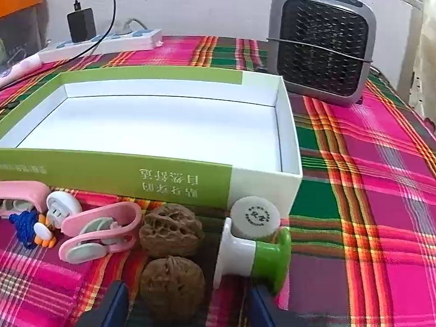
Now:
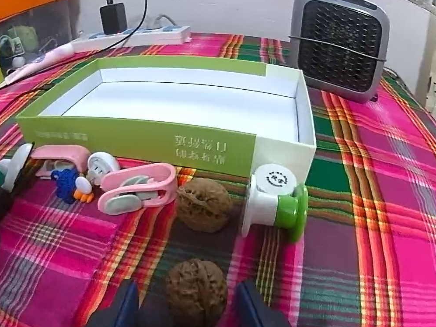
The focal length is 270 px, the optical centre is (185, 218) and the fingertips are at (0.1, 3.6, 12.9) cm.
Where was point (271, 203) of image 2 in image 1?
[248, 252]
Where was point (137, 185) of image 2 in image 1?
[100, 231]
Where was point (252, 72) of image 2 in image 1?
[228, 81]
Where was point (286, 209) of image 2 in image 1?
[266, 257]
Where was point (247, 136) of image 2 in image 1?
[222, 167]
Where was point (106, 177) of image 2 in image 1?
[67, 221]
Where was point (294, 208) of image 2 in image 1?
[275, 256]
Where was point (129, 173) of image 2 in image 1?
[91, 215]
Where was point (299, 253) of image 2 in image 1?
[283, 299]
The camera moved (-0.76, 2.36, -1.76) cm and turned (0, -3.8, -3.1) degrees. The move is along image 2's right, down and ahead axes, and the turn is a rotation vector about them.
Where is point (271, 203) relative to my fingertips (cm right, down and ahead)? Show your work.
In image 1: (248, 252)
Lens distortion: small
With the camera's turn undone = (248, 252) rotated by (0, 3.8, 3.1) degrees = (265, 257)
Shift in y = 257 − 203 = 54 px
Pixels from centre = 257 − 218 = 39 px
Depth = (focal length × move down − pixels from centre × move ahead) ÷ shift = (270 × 2.36 − 39 × (-1.76)) ÷ 54 = (637.2 − (-68.64)) ÷ 54 = 705.84 ÷ 54 = 13.1 cm
Right of the camera = (x − centre x) × depth ÷ focal length = (271 − 185) × 13.1 ÷ 270 = 4.2 cm
Down from the camera = (y − centre y) × depth ÷ focal length = (203 − 218) × 13.1 ÷ 270 = -0.7 cm
Offset = (right, down, depth) − fingertips = (4.2, -0.7, 13.1) − (0.1, 3.6, 12.9) = (4.1, -4.3, 0.2) cm
If I closed now, would that point be between the fingertips? no
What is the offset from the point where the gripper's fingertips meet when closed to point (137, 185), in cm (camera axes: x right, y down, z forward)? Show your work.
In image 1: (100, 231)
Lens distortion: small
With the camera's turn undone = (100, 231) rotated by (0, 3.8, 3.1) degrees = (119, 227)
Shift in y = 227 − 185 = 42 px
Pixels from centre = 227 − 218 = 9 px
Depth = (focal length × move down − pixels from centre × move ahead) ÷ shift = (270 × 2.36 − 9 × (-1.76)) ÷ 42 = (637.2 − (-15.84)) ÷ 42 = 653.04 ÷ 42 = 15.5 cm
Right of the camera = (x − centre x) × depth ÷ focal length = (137 − 185) × 15.5 ÷ 270 = -2.8 cm
Down from the camera = (y − centre y) × depth ÷ focal length = (185 − 218) × 15.5 ÷ 270 = -1.9 cm
Offset = (right, down, depth) − fingertips = (-2.8, -1.9, 15.5) − (0.1, 3.6, 12.9) = (-2.9, -5.5, 2.6) cm
If I closed now, would that point be between the fingertips? no
